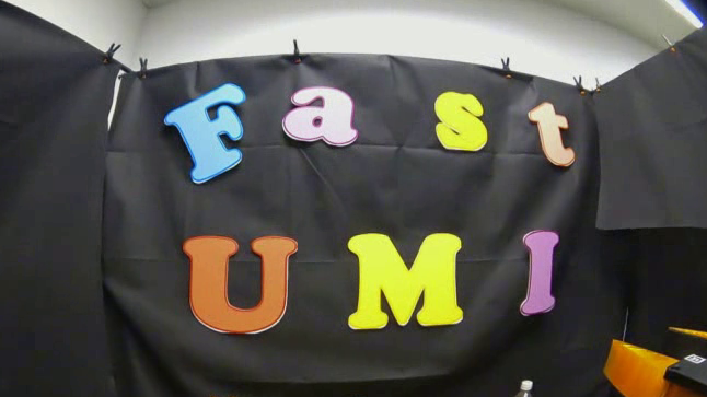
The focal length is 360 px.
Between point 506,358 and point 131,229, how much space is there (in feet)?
3.838

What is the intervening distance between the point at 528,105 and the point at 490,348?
34.95 inches

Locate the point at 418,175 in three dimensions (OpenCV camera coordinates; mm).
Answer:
(188, -78, 992)

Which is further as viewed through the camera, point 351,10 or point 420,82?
point 351,10

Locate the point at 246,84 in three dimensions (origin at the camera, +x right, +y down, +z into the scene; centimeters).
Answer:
(-31.1, -41.8, 101.4)

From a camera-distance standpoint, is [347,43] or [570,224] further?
[347,43]

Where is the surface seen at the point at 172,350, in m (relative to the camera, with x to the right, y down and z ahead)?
(-0.473, 0.454, 0.752)

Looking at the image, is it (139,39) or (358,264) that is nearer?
(358,264)

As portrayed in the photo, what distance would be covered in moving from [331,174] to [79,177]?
2.274 ft

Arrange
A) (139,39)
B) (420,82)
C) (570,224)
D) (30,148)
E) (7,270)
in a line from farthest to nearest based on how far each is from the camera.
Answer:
(139,39)
(420,82)
(570,224)
(30,148)
(7,270)

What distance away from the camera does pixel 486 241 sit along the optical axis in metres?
0.963

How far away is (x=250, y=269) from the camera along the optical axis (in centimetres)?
87.1

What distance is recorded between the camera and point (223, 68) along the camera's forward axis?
102.0cm

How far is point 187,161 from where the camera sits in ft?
3.050

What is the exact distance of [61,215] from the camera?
63.6cm

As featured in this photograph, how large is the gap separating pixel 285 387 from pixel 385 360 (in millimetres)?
285

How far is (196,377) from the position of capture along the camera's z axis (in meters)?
0.744

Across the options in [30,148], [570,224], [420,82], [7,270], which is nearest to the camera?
[7,270]

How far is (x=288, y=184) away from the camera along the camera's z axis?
0.945 metres

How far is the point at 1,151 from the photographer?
1.521 feet

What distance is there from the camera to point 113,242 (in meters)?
0.806

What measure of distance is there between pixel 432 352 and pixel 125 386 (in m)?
0.891

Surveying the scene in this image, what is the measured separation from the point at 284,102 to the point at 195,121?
27.5 centimetres
